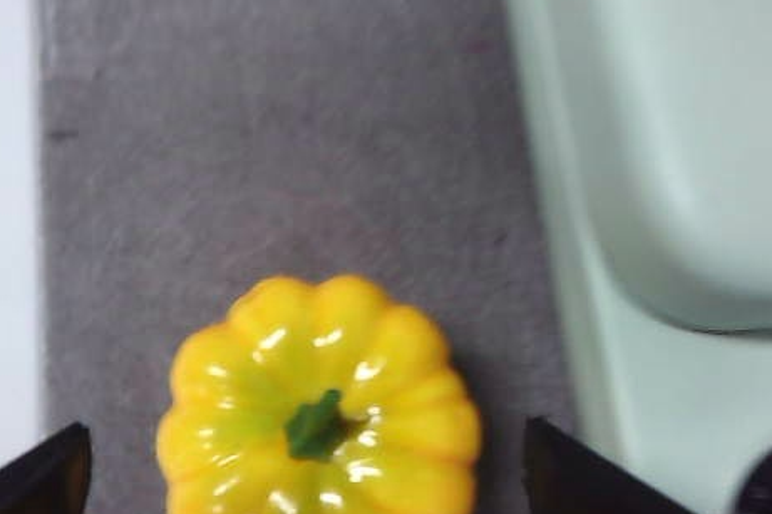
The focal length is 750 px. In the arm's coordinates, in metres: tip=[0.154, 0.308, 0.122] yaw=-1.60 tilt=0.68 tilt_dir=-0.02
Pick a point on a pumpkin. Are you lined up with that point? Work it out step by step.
Pumpkin: pixel (320, 439)
Spot straight below the gripper: (309, 461)
Offset right in the picture: about 0.002 m
Offset up in the picture: about 0.005 m
Picture right, in the arm's axes = (cos(yaw), sin(yaw)) = (cos(-1.60), sin(-1.60)) = (-0.029, -1.000)
Picture up, in the arm's axes = (-sin(yaw), cos(yaw)) = (1.000, -0.029)
Move = offset right * picture right + offset up * picture up = 0.002 * (-0.029, -1.000) + 0.005 * (1.000, -0.029) = (0.005, -0.002) m
Target = tip + move = (0.154, 0.308) + (0.005, -0.002) = (0.159, 0.306) m
Distance to move = sqrt(0.005^2 + (-0.002)^2) = 0.005 m
Lined up (within 0.02 m)? 0.005 < 0.02, so yes
